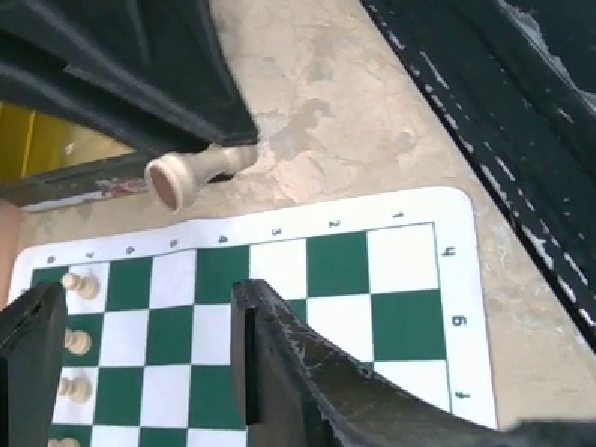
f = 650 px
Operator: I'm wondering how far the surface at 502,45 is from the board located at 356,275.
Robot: approximately 15.5 cm
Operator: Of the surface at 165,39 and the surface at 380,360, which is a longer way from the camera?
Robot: the surface at 380,360
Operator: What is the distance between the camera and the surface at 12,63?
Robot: approximately 18.3 cm
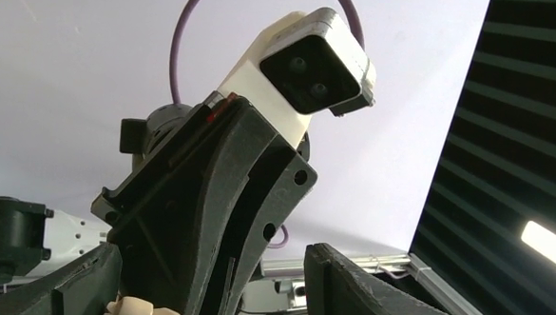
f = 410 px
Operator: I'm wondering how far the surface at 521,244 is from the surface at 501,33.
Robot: approximately 106.5 cm
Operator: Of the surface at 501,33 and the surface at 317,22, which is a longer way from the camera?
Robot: the surface at 501,33
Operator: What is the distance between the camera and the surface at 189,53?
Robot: approximately 69.4 cm
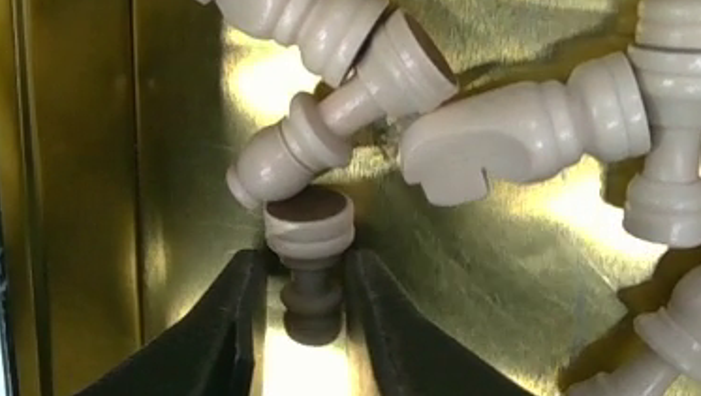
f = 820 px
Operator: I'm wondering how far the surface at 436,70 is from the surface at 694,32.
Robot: approximately 3.8 cm
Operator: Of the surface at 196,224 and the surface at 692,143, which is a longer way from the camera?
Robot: the surface at 196,224
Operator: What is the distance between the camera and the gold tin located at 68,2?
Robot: approximately 11.8 cm
